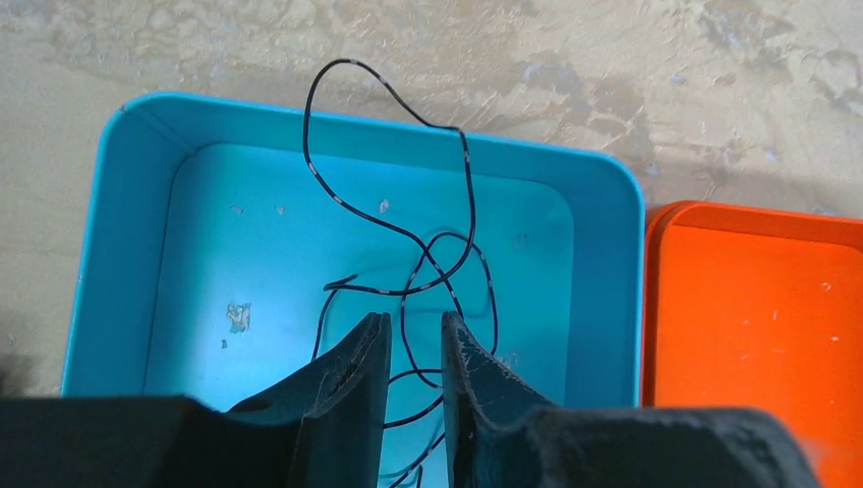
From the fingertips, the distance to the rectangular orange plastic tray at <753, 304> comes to 19.5 centimeters.
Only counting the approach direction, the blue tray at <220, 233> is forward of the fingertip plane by 4.8 centimeters.
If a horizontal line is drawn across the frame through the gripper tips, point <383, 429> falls below it.
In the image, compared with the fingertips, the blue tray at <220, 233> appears higher.
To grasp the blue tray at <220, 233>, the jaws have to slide left.
